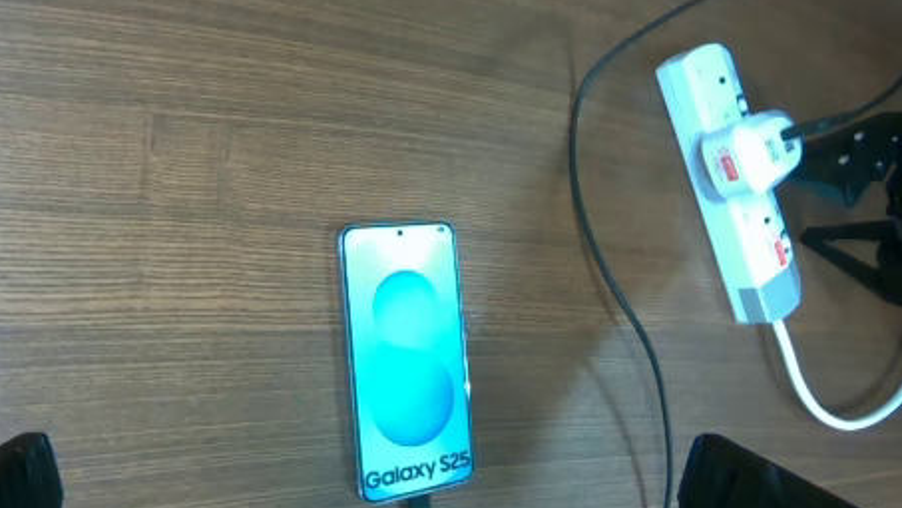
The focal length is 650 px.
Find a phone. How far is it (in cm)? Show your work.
Pixel: (401, 269)
Edge pixels: (395, 224), (418, 492)
Size in pixels = √((418 − 395)² + (492 − 224)²) = 269 px
Real size ≈ 14.5 cm
Distance from the camera = focal length × real size ÷ size in pixels = 650 × 14.5 ÷ 269 = 35.0 cm
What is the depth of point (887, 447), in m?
0.561
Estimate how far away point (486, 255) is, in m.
0.390
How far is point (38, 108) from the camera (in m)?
0.289
